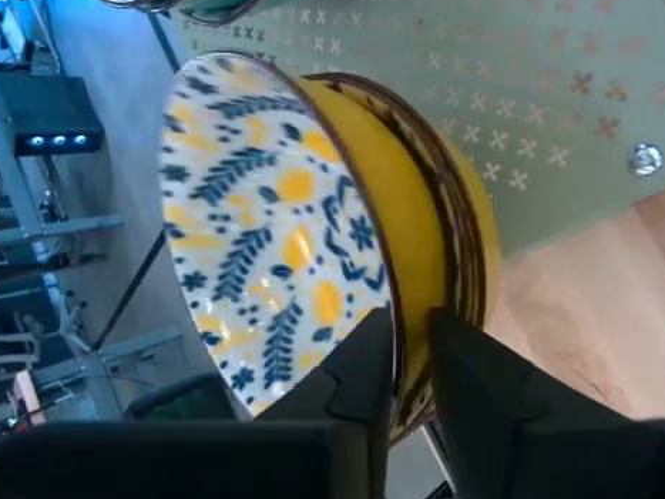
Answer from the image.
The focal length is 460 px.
Input: depth from camera for the point at (657, 27)
In m, please. Reply in plain English.
Output: Maybe 0.118 m.
Input: What's the distance from my viewpoint to the point at (288, 223)? In m, please. Reply in plain English.
Output: Somewhere near 0.172 m.
Input: Who's closer to the camera, the point at (66, 281) or the point at (215, 301)? Reply in plain English.
Output: Looks like the point at (215, 301).
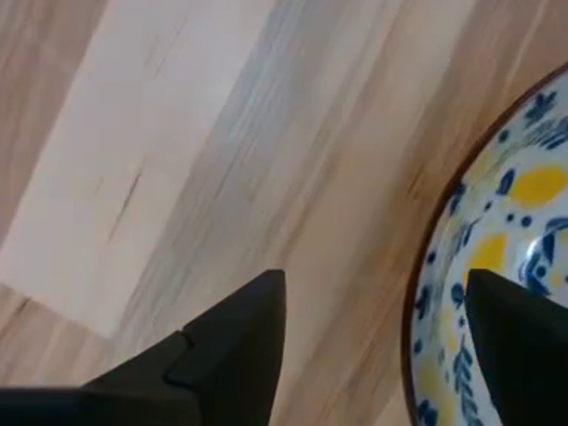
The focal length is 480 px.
Input: depth from camera for the point at (205, 51)
In m, please. Reply in plain English.
Output: Maybe 0.146 m.
Input: What's the distance from my viewpoint to the point at (239, 67)? In m, please. Reply in plain English.
Output: Somewhere near 0.145 m.
Input: Who's closer to the camera, the point at (300, 25) or the point at (516, 361)? Reply in plain English.
Output: Looks like the point at (516, 361).
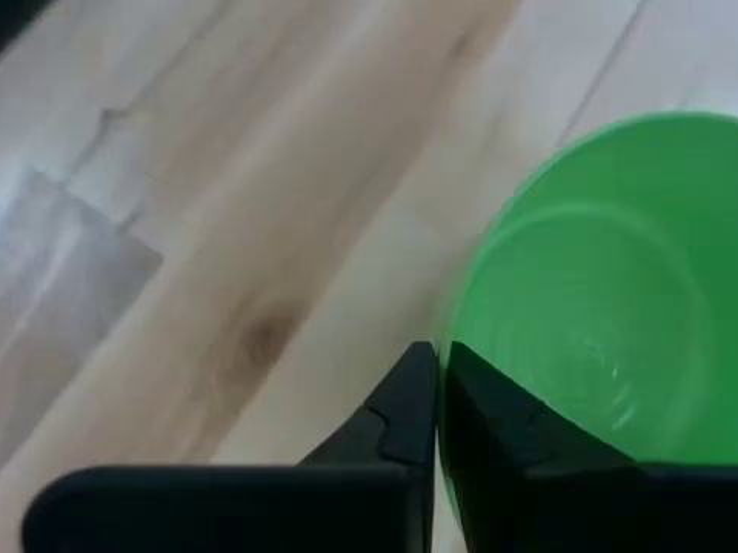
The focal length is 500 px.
Input: depth from camera for the point at (83, 275)
In m, please. Reply in plain English.
Output: Maybe 0.139 m.
Input: What's the distance from my viewpoint to the point at (202, 383)? In m, please. Reply in plain English.
Output: Somewhere near 0.148 m.
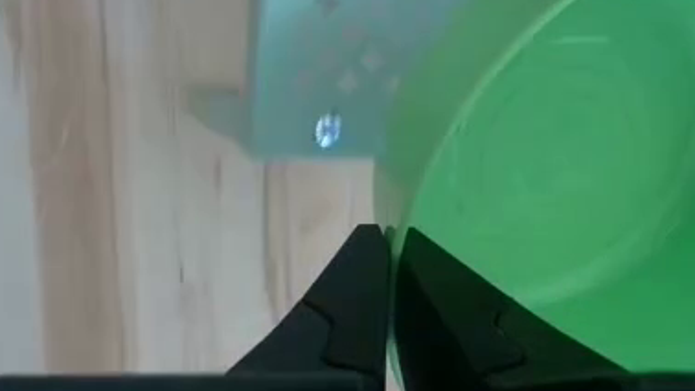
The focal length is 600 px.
Input: depth from camera for the point at (100, 318)
In m, please. Reply in plain English.
Output: Maybe 0.300 m.
Input: What's the distance from my viewpoint to the point at (556, 217)? In m, please. Reply in plain English.
Output: Somewhere near 0.164 m.
